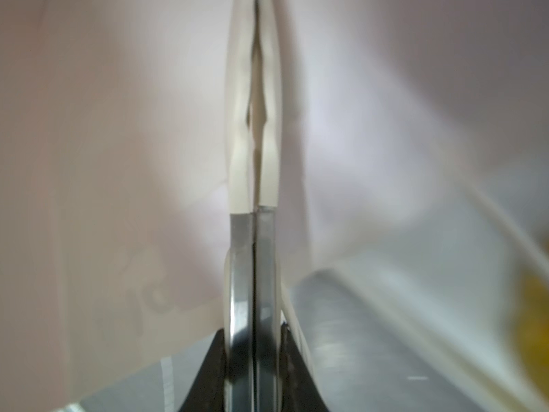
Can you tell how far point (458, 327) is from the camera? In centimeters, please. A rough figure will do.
13 cm
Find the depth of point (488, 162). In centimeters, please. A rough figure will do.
12 cm
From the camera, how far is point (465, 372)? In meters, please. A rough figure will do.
0.13 m
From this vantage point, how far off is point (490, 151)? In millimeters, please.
117 mm
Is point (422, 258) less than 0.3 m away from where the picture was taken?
yep
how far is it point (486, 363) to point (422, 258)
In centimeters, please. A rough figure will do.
6 cm
